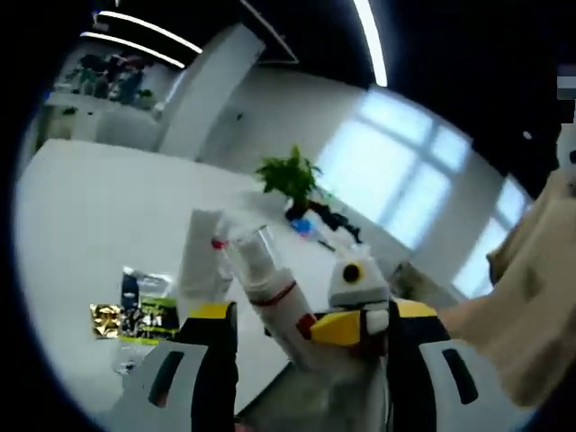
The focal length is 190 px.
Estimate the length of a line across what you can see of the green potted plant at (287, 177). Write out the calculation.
True size ≈ 34.4 cm
Edge pixels: (267, 157), (308, 198)
Size in the image = sqrt((308 - 267)^2 + (198 - 157)^2) = 58 px
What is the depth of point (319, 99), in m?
2.349
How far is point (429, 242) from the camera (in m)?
1.943
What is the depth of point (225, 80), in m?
2.013
